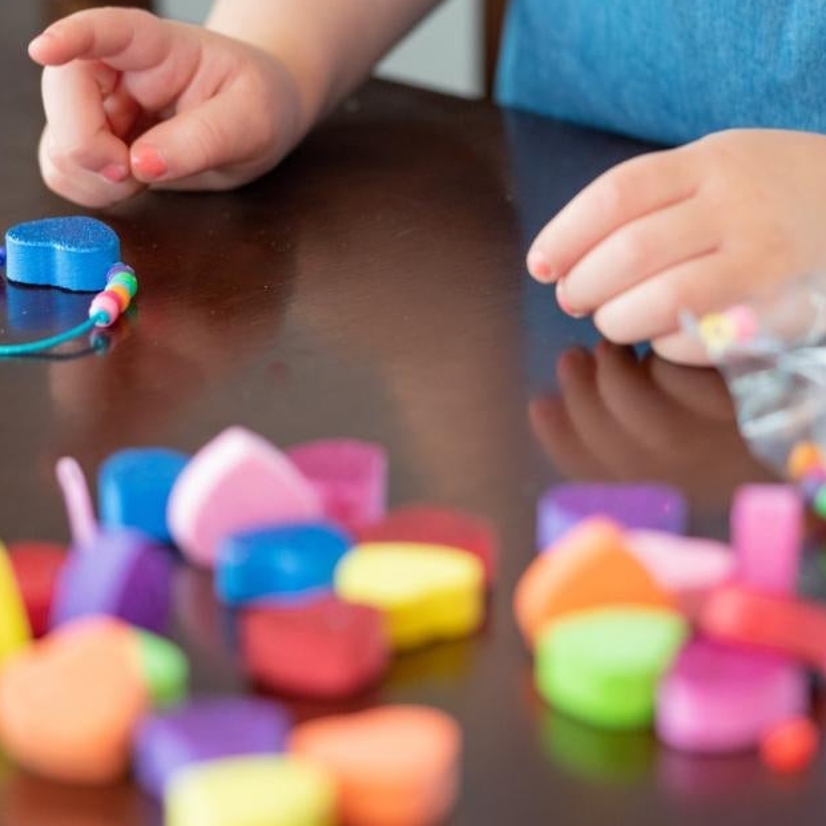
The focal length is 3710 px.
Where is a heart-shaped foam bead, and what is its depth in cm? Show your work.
Location: (387, 766)
Edges: (290, 737), (455, 789)
Span in the image = √((455 − 290)² + (789 − 737)²) = 173 px
Actual span ≈ 3.3 cm
Depth = focal length × actual span ÷ span in the image = 3710 × 3.3 ÷ 173 = 70.8 cm
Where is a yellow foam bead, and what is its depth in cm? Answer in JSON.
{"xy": [250, 821], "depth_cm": 67.8}
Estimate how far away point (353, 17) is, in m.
1.141
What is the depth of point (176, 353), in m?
0.902
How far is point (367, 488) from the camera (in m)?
0.802
